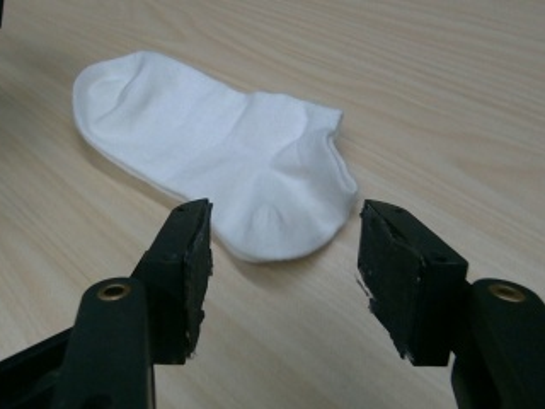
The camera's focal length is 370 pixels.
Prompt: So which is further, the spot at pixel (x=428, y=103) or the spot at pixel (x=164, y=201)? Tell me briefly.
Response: The spot at pixel (x=428, y=103).

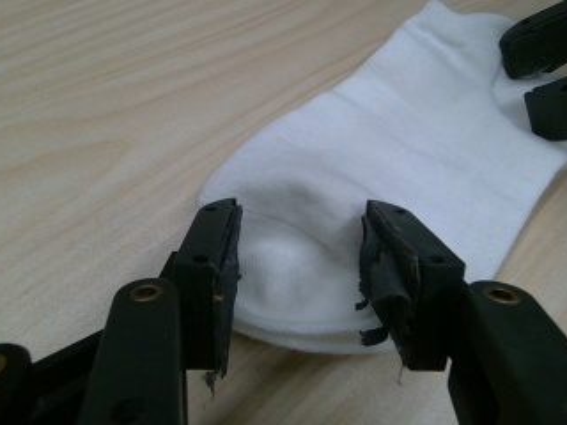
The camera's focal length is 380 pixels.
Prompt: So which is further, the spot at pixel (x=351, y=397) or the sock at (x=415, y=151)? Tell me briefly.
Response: The sock at (x=415, y=151).

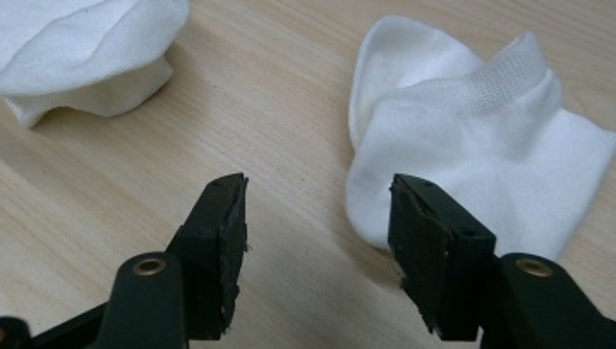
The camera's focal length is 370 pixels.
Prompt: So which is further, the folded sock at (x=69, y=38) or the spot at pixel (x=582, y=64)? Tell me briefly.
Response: The spot at pixel (x=582, y=64).

